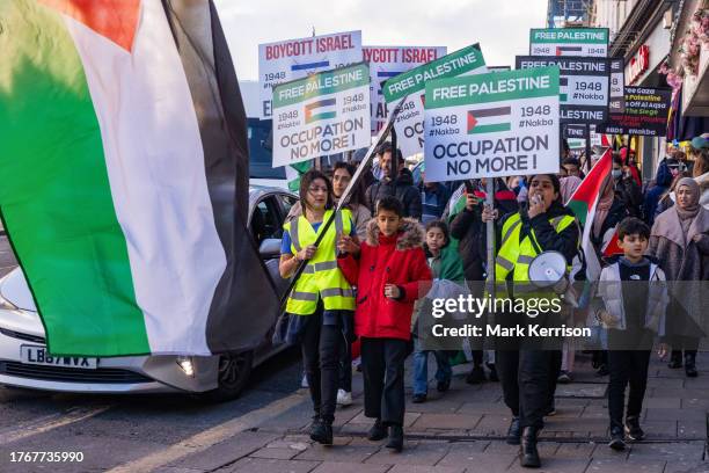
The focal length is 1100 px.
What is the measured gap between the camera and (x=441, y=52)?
50.3ft

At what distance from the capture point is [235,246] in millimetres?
3607

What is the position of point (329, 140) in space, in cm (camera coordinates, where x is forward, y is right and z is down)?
(996, -23, -86)

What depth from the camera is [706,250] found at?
932 cm

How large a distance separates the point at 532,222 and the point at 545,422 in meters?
1.57

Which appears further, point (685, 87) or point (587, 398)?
point (685, 87)

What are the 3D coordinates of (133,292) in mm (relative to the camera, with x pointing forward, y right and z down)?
(3521, -705, 180)

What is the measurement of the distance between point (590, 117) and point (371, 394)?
6.95 meters

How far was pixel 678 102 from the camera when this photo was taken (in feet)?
72.3

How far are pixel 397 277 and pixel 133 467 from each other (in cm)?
199

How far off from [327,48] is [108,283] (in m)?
10.5

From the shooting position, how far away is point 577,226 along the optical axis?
22.8 ft

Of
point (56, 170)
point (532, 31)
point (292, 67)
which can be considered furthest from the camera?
point (532, 31)

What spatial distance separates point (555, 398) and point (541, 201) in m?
2.08

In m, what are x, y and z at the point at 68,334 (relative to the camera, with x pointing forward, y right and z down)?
(3.48, -0.90, 0.31)

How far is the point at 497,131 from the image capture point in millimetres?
8062

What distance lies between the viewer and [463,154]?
8133mm

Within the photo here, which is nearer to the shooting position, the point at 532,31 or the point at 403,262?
the point at 403,262

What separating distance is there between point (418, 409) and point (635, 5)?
91.3 ft

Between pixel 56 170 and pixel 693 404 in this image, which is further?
pixel 693 404

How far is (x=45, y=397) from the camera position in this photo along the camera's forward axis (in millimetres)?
8664

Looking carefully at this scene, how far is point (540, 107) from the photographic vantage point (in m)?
7.96

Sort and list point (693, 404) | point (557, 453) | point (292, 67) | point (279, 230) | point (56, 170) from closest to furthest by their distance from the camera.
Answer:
1. point (56, 170)
2. point (557, 453)
3. point (693, 404)
4. point (279, 230)
5. point (292, 67)
